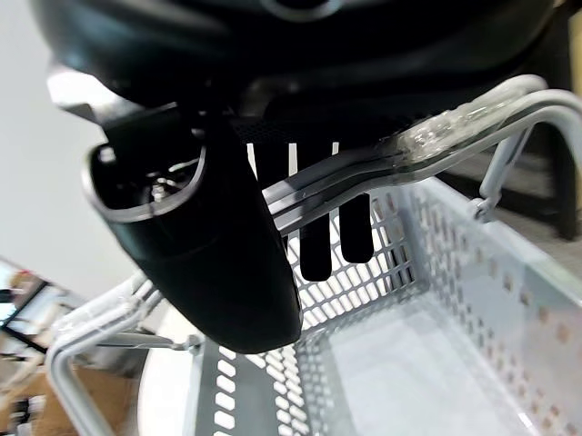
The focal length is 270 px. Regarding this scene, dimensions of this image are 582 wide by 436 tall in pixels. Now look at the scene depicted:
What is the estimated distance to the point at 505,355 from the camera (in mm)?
255

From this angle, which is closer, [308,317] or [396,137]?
[396,137]

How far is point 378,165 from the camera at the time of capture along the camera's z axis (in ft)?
0.33

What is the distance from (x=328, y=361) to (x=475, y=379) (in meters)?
0.16

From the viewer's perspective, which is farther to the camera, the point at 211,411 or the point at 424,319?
the point at 424,319

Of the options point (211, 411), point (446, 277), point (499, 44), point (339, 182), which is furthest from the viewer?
point (446, 277)

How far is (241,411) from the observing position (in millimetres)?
273

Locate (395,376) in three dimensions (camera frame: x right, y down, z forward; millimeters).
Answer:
(124, 179, 327)

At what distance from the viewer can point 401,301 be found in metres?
0.38

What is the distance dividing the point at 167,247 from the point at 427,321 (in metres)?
0.38

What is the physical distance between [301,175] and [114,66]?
0.06 m

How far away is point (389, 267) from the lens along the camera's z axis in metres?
0.37

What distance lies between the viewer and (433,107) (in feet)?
0.20

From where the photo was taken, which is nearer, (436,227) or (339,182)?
(339,182)

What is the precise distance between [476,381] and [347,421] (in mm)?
146

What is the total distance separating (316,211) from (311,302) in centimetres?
31.6

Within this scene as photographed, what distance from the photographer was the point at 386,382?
0.33m

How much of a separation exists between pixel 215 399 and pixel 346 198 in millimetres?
249

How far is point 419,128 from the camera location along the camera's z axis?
10.4cm

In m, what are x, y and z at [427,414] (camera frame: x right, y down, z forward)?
(0.143, 0.198, 0.288)

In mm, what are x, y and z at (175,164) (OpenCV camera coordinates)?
(-22, -11, 51)

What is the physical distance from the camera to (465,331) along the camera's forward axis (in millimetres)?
318

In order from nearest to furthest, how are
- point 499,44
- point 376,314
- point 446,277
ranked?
point 499,44
point 446,277
point 376,314
